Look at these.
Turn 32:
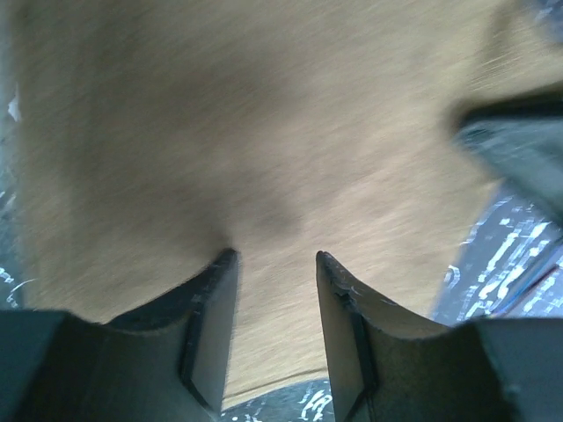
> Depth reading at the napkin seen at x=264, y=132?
5.1 inches.
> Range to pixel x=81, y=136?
3.9 inches.
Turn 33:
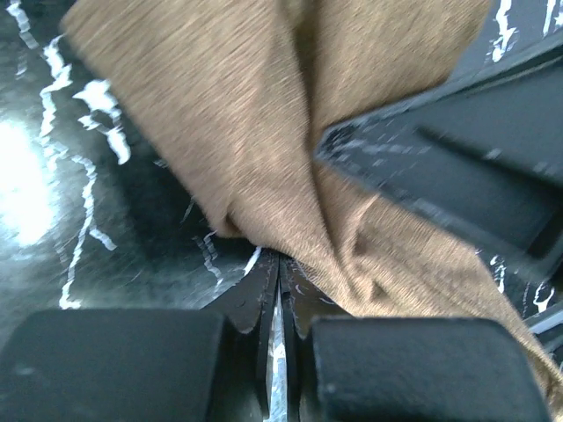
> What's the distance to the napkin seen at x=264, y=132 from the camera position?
4.9 inches.
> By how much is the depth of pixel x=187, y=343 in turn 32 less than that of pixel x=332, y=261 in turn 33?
2.8 inches.
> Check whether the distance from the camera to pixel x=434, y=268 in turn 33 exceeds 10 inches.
No.
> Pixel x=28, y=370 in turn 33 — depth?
1.2 inches.
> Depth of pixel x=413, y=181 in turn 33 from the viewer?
4.3 inches.
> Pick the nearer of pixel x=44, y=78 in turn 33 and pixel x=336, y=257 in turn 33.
Pixel x=44, y=78 in turn 33.
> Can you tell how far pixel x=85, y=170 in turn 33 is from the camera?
4.4 inches.
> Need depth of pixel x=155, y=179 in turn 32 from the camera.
4.6 inches.
